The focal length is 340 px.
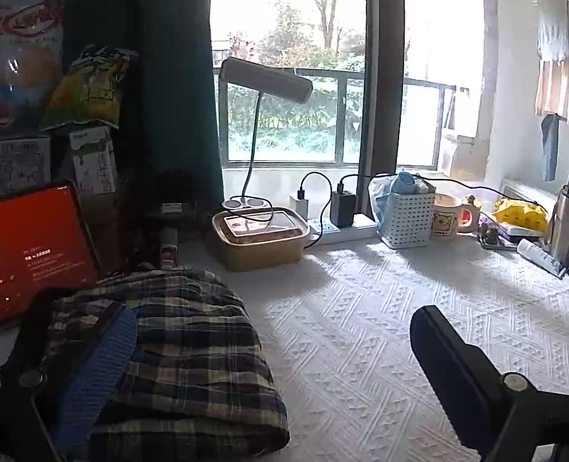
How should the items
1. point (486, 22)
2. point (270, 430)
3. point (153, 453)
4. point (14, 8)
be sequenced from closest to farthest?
1. point (153, 453)
2. point (270, 430)
3. point (14, 8)
4. point (486, 22)

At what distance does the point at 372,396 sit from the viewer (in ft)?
1.091

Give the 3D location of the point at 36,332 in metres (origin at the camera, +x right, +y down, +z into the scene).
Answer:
(-0.281, 0.121, 0.302)

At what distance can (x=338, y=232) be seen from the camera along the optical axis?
0.673m

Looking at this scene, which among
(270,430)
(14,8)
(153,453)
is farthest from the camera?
(14,8)

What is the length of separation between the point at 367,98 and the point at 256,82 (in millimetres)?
315

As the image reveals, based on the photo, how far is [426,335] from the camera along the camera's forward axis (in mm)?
96

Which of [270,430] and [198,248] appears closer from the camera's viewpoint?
[270,430]

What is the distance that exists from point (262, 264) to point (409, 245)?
11.94 inches

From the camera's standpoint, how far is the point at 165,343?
12.50 inches

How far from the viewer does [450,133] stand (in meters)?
2.180

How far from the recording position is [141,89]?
0.511m

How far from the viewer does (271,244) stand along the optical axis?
1.839 feet

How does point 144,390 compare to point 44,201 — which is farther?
point 44,201

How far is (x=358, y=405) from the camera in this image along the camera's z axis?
0.321 m

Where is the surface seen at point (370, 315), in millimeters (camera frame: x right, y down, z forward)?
(123, 121, 467)

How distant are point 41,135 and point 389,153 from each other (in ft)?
2.322

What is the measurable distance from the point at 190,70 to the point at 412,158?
218.7cm

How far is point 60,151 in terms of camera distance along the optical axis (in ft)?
1.520

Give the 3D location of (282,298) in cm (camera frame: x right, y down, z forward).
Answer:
(-0.2, 10.0, 50.2)

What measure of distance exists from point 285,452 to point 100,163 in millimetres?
467

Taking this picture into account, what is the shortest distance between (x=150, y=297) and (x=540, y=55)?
2.218 meters

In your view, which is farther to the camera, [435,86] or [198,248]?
[435,86]
